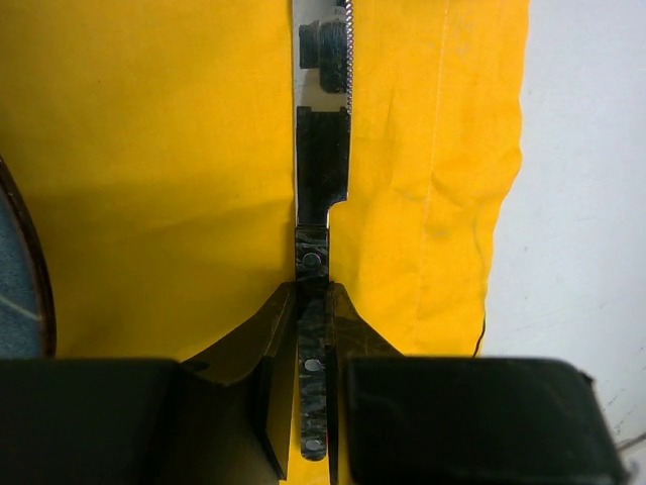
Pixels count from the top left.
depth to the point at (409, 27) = 12.3 centimetres
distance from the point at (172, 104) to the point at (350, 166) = 5.8 centimetres
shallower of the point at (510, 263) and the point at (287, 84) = the point at (287, 84)
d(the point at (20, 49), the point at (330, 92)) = 7.7 centimetres
